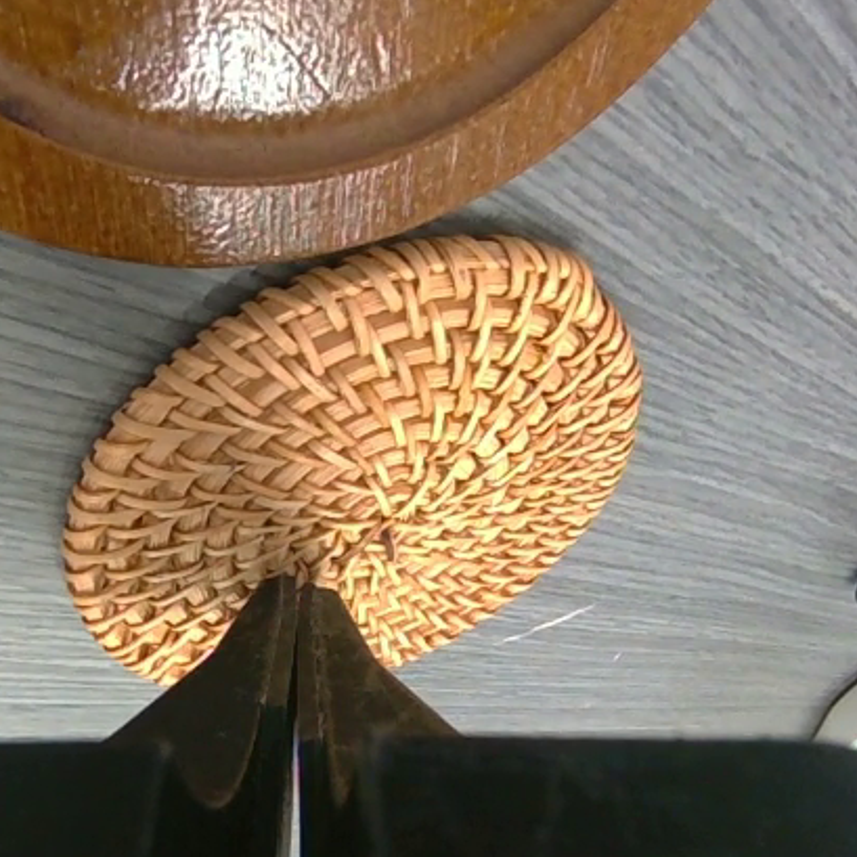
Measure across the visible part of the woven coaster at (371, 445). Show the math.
Physical span ≈ 9.0 cm
Edge pixels: (94, 632), (609, 305)
Span in pixels = sqrt((609 - 94)^2 + (632 - 305)^2) = 610 px
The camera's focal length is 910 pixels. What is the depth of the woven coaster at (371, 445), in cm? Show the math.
Distance from the camera = focal length * physical span / span in pixels = 910 * 9.0 / 610 = 13.4 cm
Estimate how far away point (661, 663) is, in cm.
25.6
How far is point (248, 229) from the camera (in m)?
0.09
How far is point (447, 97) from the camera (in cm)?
9.1
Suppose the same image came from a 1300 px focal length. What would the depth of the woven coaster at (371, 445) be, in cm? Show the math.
Distance from the camera = focal length * physical span / span in pixels = 1300 * 9.0 / 610 = 19.2 cm
